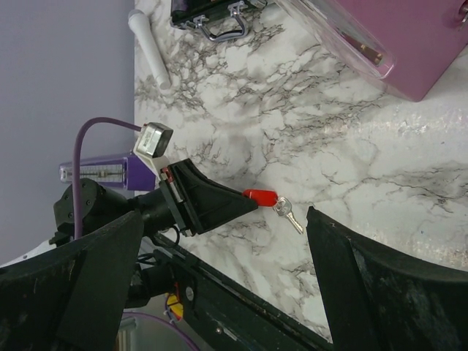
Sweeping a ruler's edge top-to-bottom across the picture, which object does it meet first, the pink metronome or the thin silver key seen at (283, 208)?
The pink metronome

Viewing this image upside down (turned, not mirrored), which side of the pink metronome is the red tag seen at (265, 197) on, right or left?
Right

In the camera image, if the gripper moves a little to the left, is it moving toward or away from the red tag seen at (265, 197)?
Away from

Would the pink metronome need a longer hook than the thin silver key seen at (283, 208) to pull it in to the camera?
No

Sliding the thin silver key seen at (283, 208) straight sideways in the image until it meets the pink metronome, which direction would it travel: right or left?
Right

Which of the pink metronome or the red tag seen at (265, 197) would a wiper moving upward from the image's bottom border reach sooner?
The red tag

